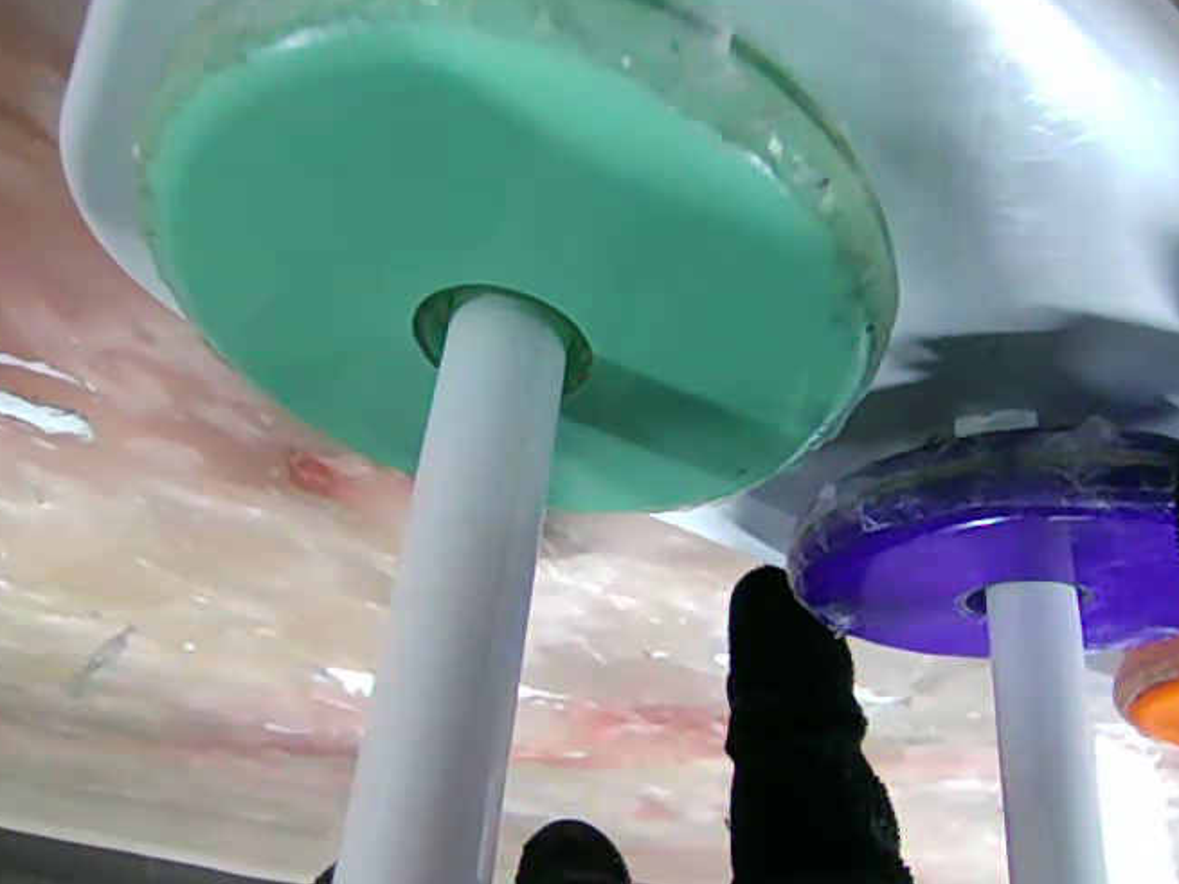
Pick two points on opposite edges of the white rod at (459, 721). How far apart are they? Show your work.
True span ≈ 1.2 cm
Edge pixels: (374, 706), (510, 731)
Span in the image = √((510 - 374)² + (731 - 706)²) = 138 px
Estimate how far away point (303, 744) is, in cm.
36.5
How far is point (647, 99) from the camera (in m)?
0.073
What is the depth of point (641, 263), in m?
0.087
